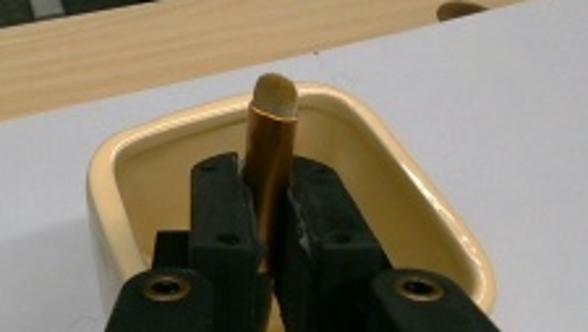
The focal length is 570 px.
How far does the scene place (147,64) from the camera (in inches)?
13.94

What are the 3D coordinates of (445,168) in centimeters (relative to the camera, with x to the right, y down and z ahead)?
(7.9, 0.2, 31.3)

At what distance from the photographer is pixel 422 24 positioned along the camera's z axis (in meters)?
0.429

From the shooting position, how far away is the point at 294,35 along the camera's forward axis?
0.397 meters

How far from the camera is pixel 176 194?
17.0 centimetres

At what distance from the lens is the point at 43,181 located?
0.855 feet

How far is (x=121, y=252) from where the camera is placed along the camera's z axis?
0.122 meters

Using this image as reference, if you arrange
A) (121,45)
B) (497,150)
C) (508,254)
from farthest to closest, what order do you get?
(121,45) → (497,150) → (508,254)

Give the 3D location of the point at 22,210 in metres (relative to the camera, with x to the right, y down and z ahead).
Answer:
(-0.126, 0.020, 0.248)

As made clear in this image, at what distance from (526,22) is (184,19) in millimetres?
231

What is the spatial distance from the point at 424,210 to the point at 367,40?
0.786 feet

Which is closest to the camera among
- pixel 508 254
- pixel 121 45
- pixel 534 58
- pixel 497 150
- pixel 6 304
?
pixel 6 304

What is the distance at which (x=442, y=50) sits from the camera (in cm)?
37.7

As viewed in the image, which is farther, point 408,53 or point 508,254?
point 408,53

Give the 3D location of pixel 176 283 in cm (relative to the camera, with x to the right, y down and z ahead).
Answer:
(-1.5, 1.5, 7.1)

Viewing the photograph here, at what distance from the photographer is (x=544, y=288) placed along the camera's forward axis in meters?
0.276

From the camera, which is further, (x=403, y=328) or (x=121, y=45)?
(x=121, y=45)

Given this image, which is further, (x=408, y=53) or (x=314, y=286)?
(x=408, y=53)

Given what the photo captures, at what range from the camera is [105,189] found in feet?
0.433

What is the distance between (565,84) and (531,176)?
0.087 metres

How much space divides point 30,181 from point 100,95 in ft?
0.286

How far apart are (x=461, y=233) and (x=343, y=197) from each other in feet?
0.187

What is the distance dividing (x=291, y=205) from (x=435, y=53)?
11.86 inches
